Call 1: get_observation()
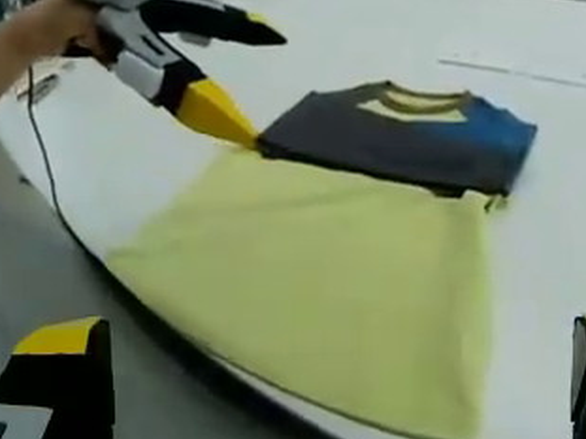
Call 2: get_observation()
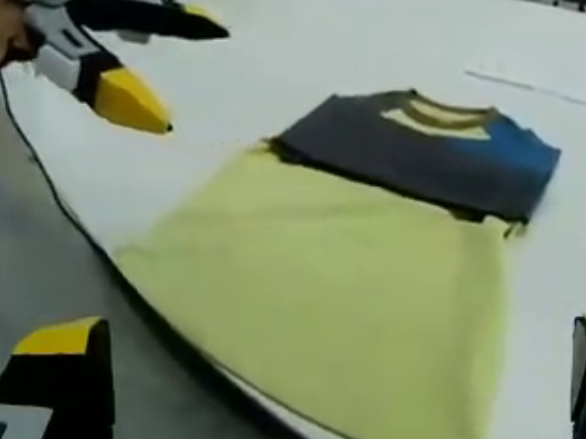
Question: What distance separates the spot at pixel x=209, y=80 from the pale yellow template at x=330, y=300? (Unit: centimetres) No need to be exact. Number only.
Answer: 54

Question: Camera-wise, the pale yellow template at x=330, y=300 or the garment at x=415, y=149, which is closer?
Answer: pale yellow template

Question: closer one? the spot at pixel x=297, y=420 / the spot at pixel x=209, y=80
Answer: spot at pixel x=297, y=420

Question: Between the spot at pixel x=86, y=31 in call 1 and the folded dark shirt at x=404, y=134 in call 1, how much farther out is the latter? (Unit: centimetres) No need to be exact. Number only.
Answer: 23

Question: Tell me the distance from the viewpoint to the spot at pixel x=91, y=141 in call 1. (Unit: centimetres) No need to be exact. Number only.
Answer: 64

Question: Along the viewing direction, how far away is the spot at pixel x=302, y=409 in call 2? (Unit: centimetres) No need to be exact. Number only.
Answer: 26

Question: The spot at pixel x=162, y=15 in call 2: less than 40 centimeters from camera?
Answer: Yes.

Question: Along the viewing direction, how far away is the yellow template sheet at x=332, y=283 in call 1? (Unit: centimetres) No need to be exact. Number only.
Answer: 32

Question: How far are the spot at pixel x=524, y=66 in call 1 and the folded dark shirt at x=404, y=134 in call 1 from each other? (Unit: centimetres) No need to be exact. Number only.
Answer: 29

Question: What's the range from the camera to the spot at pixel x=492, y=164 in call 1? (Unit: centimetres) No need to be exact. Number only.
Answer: 37

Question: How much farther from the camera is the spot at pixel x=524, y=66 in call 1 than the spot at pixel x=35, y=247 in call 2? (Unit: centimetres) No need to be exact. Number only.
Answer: 10

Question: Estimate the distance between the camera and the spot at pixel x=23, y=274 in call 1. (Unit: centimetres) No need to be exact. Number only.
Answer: 41

